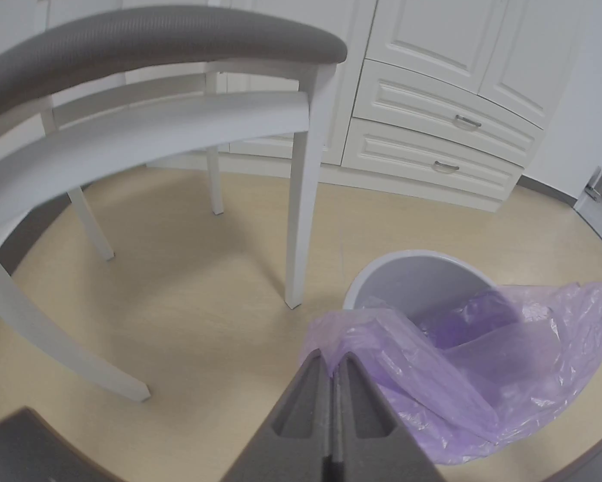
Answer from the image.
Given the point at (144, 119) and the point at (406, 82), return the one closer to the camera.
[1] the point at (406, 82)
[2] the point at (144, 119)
[2] the point at (144, 119)
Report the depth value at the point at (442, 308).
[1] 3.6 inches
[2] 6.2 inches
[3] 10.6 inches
[3] 10.6 inches
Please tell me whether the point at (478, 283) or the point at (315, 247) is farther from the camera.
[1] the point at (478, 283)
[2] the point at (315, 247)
[2] the point at (315, 247)
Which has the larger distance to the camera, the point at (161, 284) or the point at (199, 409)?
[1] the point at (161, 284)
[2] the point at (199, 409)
[1] the point at (161, 284)
